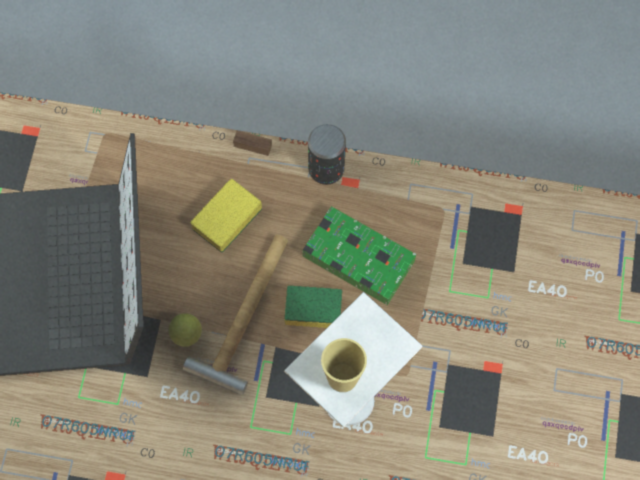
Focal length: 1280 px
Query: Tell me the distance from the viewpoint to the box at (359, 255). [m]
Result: 2.2
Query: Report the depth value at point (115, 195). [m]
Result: 2.3
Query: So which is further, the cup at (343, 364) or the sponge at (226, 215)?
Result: sponge
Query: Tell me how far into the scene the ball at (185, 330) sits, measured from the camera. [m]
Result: 2.2
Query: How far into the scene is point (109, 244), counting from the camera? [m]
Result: 2.3
